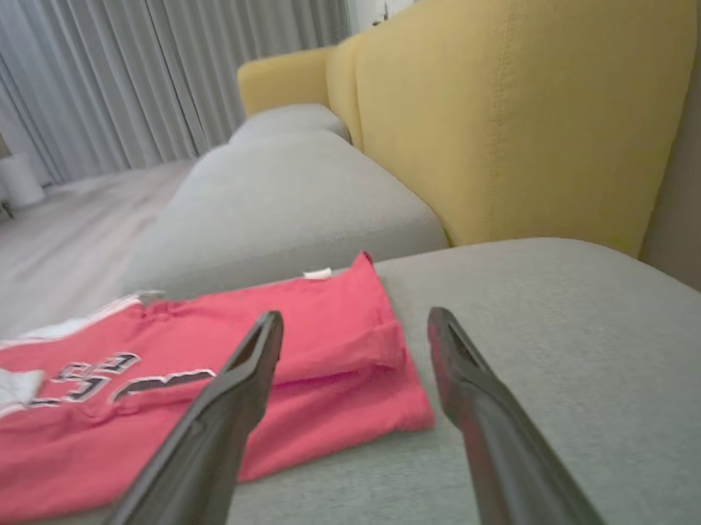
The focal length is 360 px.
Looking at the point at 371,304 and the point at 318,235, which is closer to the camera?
the point at 371,304

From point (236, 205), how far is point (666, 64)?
2.252 ft

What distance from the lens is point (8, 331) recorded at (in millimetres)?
1131

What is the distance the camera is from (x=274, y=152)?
1.111 m

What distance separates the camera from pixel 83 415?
0.230 meters

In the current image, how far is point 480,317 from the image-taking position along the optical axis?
0.970ft

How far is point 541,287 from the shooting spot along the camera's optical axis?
12.96 inches

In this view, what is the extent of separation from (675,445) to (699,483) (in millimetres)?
21

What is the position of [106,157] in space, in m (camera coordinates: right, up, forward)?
(-2.283, 0.989, 3.406)

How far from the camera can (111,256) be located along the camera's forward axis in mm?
1582

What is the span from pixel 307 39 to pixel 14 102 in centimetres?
261.3

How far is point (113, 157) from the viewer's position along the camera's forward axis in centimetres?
341.6

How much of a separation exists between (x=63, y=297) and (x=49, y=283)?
0.207 meters

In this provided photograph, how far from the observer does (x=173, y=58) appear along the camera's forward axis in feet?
10.414

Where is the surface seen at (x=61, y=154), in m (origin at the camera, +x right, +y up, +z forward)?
(-2.669, 1.004, 3.329)

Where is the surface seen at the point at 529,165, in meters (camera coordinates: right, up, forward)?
(0.250, 0.136, 0.511)

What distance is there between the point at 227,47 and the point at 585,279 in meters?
3.652

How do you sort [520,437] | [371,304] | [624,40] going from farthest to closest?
1. [624,40]
2. [371,304]
3. [520,437]

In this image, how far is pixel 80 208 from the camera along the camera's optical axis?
2.443 metres

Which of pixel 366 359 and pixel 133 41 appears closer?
pixel 366 359

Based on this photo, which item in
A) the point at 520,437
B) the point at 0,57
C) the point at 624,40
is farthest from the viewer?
the point at 0,57

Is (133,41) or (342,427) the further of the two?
(133,41)

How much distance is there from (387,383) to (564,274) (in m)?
0.231
